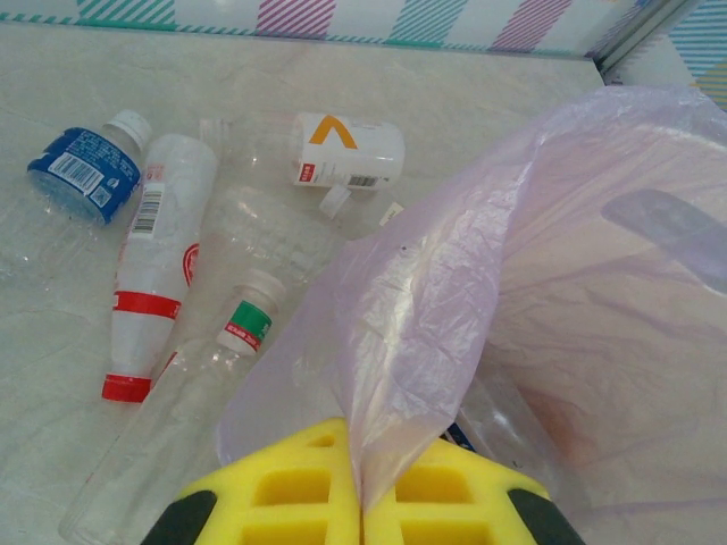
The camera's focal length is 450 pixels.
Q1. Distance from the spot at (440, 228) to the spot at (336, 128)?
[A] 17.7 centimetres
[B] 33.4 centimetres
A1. [B] 33.4 centimetres

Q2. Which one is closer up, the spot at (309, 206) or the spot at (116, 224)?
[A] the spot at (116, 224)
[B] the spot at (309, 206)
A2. [A] the spot at (116, 224)

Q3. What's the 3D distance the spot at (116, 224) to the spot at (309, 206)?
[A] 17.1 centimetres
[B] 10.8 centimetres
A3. [A] 17.1 centimetres

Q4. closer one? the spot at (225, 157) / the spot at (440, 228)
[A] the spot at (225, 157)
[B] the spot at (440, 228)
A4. [B] the spot at (440, 228)

